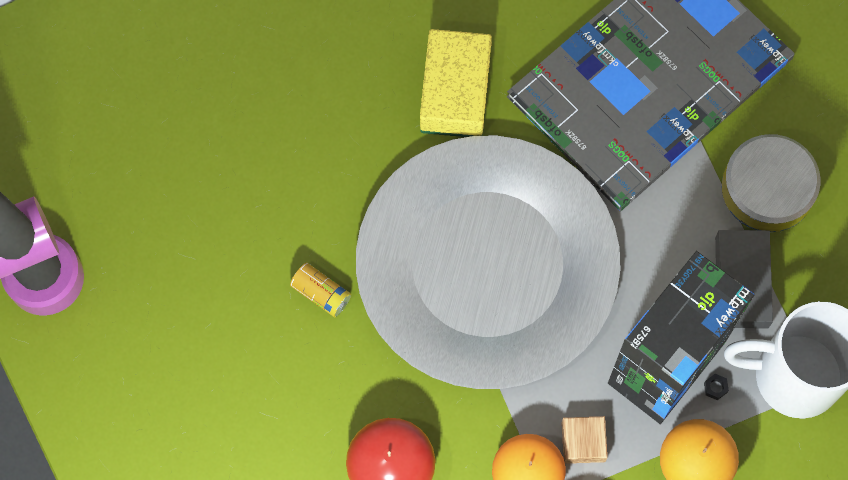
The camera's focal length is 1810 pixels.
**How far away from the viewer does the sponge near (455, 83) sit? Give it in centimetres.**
Estimated at 165 cm.

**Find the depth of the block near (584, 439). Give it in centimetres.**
Roughly 157 cm.

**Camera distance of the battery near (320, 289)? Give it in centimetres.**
About 161 cm from the camera.

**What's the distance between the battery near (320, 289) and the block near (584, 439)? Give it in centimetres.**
They're about 27 cm apart.

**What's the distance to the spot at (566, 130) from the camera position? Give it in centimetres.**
I'd estimate 167 cm.

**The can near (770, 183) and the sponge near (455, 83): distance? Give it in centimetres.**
About 30 cm, straight-line.

